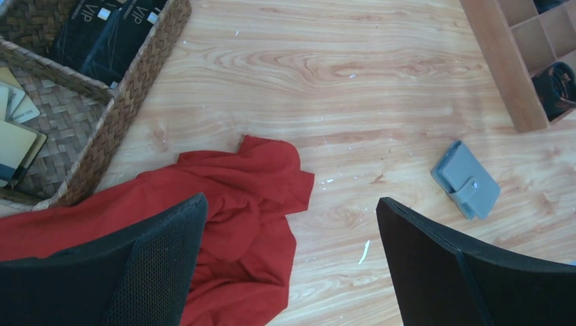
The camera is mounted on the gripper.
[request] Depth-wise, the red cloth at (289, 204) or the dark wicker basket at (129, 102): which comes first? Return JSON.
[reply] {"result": "dark wicker basket"}
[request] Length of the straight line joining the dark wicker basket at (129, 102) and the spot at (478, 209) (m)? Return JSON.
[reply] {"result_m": 0.473}
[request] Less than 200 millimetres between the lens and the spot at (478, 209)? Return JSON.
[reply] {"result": false}
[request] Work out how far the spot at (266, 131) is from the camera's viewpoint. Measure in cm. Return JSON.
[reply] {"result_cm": 36.2}
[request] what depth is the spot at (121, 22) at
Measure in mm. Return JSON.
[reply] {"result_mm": 304}
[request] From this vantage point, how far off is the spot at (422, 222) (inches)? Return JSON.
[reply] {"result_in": 4.2}
